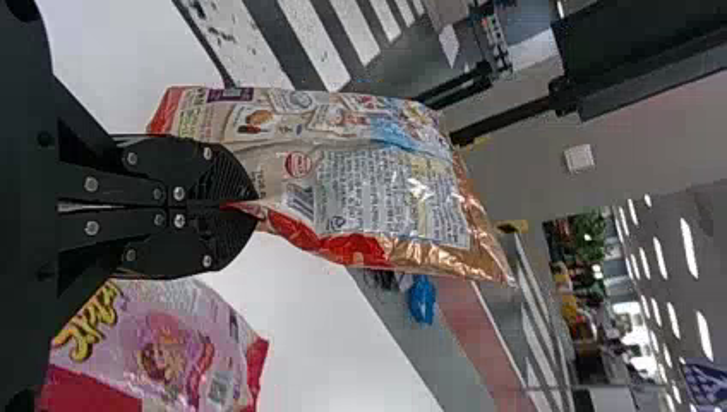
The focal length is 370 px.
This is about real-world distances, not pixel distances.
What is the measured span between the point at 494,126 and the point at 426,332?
69.24 inches

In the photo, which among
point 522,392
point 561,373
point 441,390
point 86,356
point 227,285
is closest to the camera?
point 86,356

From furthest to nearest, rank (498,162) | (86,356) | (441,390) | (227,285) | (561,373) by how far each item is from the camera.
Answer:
(561,373)
(441,390)
(498,162)
(227,285)
(86,356)

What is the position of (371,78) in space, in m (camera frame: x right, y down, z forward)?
(0.014, -1.002, 2.951)

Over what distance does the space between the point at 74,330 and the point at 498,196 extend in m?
2.154

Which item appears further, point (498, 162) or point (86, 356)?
point (498, 162)

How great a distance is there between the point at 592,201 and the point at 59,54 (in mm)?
2257

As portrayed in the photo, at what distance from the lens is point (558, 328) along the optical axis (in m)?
8.409

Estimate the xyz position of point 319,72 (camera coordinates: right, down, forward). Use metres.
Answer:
(-0.300, -0.795, 2.250)

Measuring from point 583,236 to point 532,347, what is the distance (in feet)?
17.263

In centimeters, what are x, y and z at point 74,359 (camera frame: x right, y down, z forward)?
(-17.8, 9.3, 22.2)

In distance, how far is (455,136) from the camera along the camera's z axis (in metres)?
1.257

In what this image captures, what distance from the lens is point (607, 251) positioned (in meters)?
9.478

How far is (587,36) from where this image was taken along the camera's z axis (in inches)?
43.53

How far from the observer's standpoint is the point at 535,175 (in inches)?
80.32

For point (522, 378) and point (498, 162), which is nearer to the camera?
point (498, 162)

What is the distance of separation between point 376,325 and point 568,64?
100.0cm

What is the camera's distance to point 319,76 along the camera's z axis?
7.339 ft

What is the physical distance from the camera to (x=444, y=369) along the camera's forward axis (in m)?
2.659

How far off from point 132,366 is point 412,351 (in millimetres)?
2259

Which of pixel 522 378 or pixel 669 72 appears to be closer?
pixel 669 72

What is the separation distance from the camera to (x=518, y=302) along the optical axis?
552.7cm

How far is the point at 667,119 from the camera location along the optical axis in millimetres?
1726
